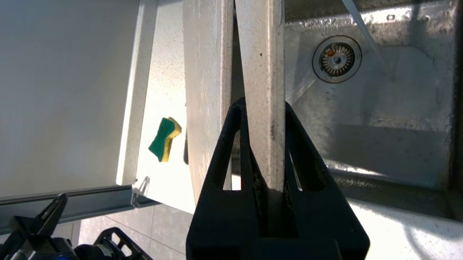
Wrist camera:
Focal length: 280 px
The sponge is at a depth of 26.0 inches.
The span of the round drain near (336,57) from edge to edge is 4.5 inches.
